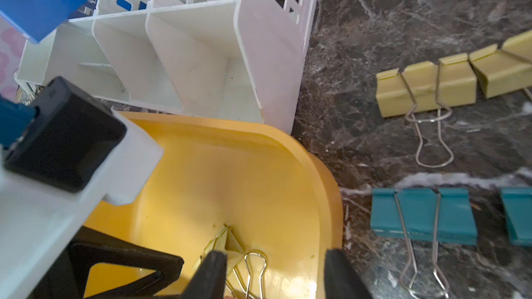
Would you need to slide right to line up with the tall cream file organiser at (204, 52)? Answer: nope
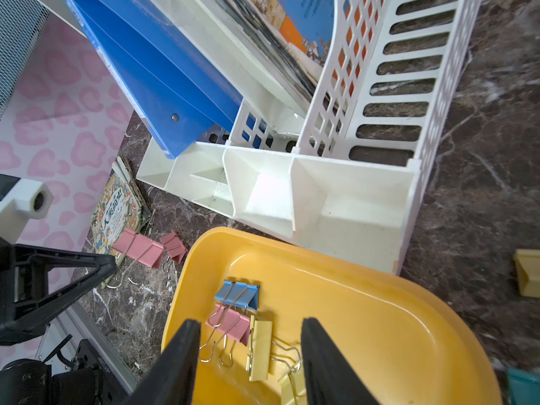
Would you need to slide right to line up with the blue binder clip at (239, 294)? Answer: nope
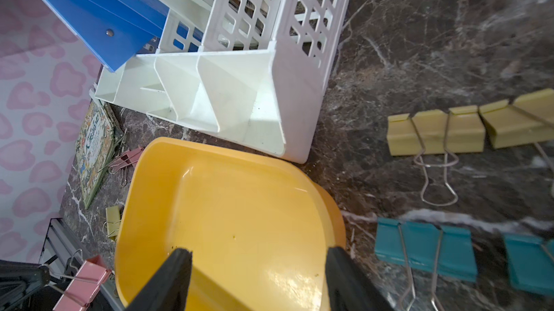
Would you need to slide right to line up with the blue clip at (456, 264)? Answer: yep
